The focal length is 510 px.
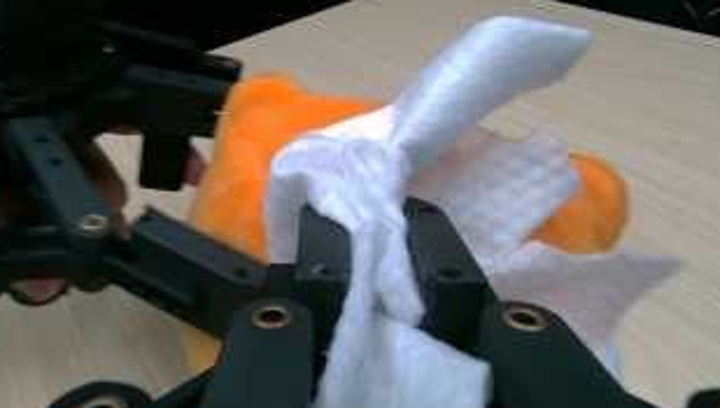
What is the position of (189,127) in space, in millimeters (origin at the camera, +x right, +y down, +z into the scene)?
(-63, -28, 181)

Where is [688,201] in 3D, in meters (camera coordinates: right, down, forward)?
(0.183, -0.001, 0.299)

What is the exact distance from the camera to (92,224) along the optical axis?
11.8 centimetres

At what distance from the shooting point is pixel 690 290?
0.251 metres

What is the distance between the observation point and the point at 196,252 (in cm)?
11.6

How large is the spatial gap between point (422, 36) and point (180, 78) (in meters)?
0.371

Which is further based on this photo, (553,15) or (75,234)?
(553,15)

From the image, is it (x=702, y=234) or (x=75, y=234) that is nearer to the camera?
(x=75, y=234)

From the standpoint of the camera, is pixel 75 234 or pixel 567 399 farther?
pixel 75 234

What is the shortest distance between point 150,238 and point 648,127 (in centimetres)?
35.2

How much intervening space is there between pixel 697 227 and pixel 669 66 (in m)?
0.199

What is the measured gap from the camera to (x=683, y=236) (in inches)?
10.95

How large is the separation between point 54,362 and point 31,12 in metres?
0.168

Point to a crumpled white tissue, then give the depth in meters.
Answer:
[488, 199], 0.124 meters

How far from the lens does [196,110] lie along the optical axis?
0.586 feet

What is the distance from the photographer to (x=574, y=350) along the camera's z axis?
0.065 metres

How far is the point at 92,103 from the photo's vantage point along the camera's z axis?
0.521ft

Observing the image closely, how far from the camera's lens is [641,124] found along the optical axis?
0.363 metres
